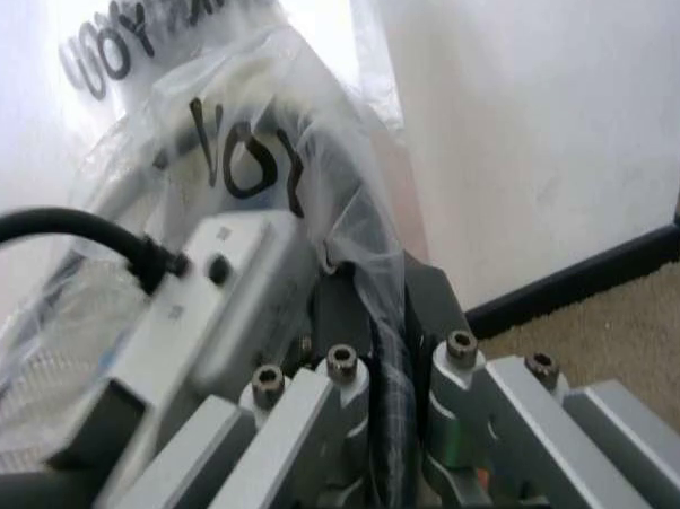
Based on this photo, what's the distance between the bag located at 312,157 and the point at 511,160 (cm)? Just the number.
Answer: 37.7
Which one is closer up, the point at 477,75 or the point at 390,366?
Answer: point at 390,366
Depth estimate for the bag located at 312,157, please. [cm] Just the number.
Answer: 11.4
Checking: how far is the point at 604,190 from my camera right now (cm)? Just the number.
Answer: 45.7
Of the point at 331,222 and the point at 668,265, which sits deeper in the scene?
Answer: point at 668,265
